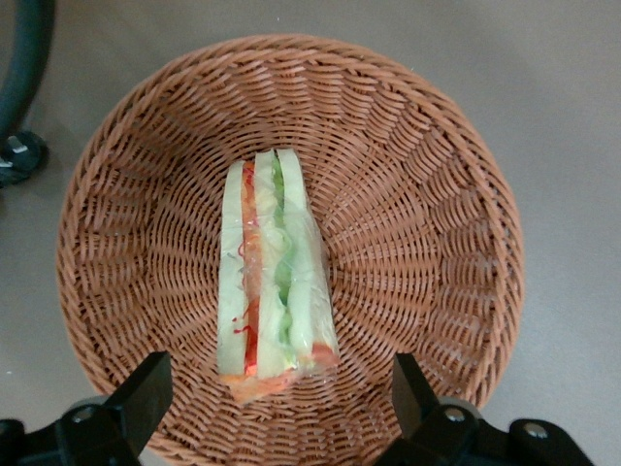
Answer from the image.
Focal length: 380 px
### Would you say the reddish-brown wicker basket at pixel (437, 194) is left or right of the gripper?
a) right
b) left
a) right

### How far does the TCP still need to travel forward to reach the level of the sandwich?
2.0 centimetres.

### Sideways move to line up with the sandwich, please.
0.7 centimetres to the left.

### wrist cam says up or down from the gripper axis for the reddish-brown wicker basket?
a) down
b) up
b) up

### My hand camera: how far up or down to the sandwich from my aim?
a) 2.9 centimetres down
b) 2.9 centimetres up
b) 2.9 centimetres up

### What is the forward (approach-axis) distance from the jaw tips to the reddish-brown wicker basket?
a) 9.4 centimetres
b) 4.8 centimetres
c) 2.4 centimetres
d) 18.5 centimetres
a) 9.4 centimetres

